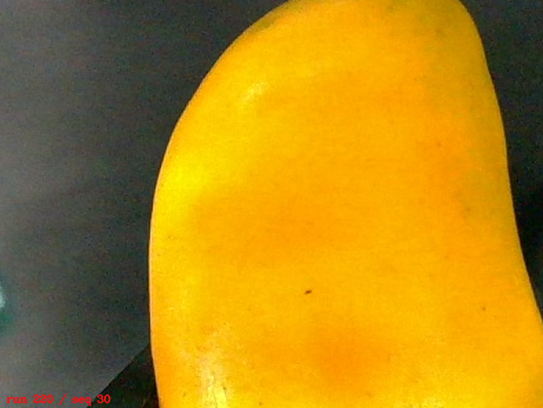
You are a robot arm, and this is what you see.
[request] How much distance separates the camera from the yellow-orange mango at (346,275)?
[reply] 2.6 inches.
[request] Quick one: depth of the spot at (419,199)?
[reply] 2.6 inches.
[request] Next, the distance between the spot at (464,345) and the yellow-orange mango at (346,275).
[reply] 0.7 inches.
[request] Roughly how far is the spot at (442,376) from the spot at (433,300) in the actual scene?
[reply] 0.4 inches.
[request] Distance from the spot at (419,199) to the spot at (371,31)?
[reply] 0.9 inches.
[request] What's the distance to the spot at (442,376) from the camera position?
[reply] 2.5 inches.
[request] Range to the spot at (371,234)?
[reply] 2.6 inches.
